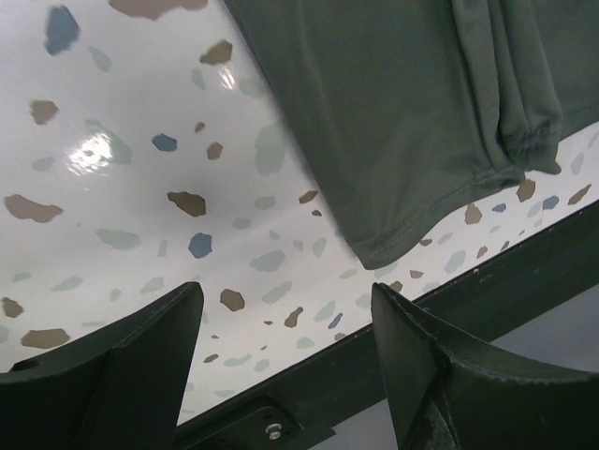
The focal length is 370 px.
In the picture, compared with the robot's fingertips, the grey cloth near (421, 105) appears higher.
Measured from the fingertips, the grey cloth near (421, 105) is 111 mm away.
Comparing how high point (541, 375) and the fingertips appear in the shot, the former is lower.
